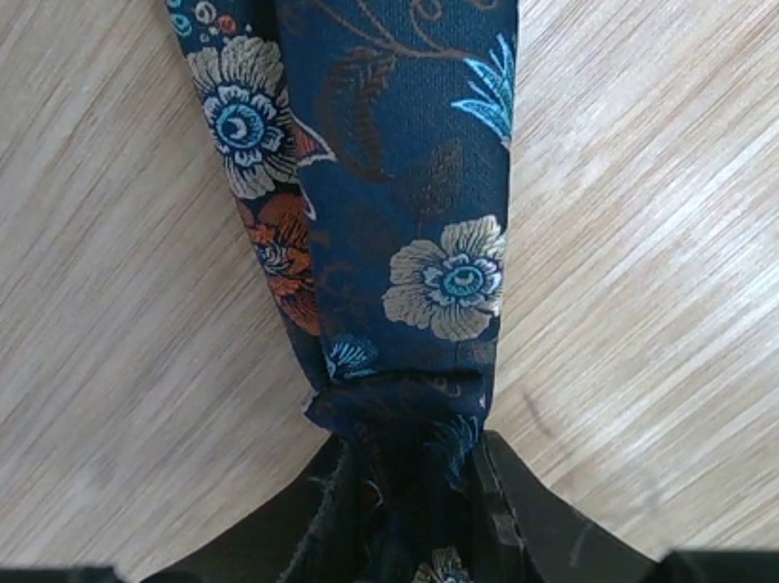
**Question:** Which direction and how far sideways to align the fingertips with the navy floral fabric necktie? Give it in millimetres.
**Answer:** left by 8 mm

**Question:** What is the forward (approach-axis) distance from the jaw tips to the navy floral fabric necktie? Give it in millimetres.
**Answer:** ~7 mm

